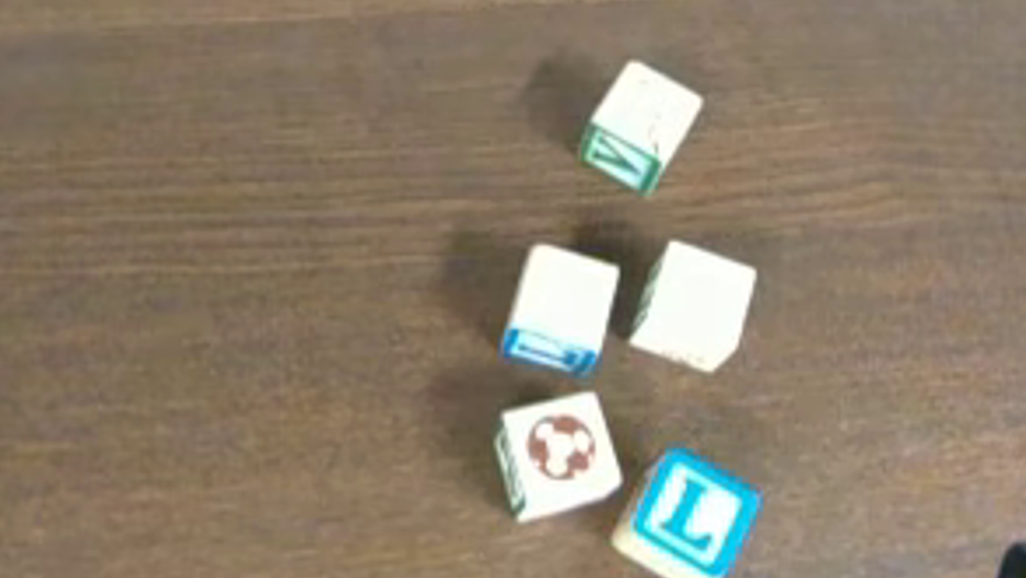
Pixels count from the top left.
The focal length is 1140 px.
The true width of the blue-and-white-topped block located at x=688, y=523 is 1.3 inches.
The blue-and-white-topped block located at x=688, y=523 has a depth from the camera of 13.5 inches.
